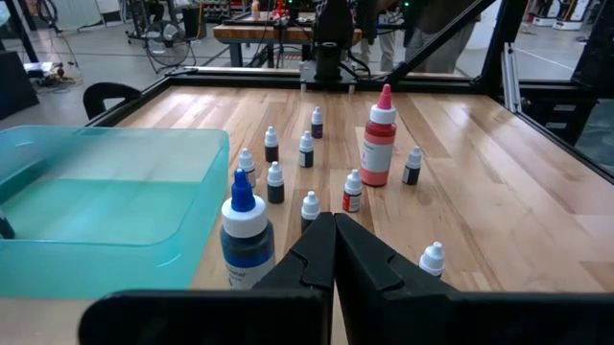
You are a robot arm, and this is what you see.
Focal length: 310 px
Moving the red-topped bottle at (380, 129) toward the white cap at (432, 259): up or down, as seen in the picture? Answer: down
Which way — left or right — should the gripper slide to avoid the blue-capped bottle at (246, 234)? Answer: right
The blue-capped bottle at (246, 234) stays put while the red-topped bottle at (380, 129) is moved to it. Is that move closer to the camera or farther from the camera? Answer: closer
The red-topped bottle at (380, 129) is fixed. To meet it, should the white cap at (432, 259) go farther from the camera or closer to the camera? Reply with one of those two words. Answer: farther
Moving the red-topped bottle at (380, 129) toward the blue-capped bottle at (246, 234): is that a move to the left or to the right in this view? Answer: left
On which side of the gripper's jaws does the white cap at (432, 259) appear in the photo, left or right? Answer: right
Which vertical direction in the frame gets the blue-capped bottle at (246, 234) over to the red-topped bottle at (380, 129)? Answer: up
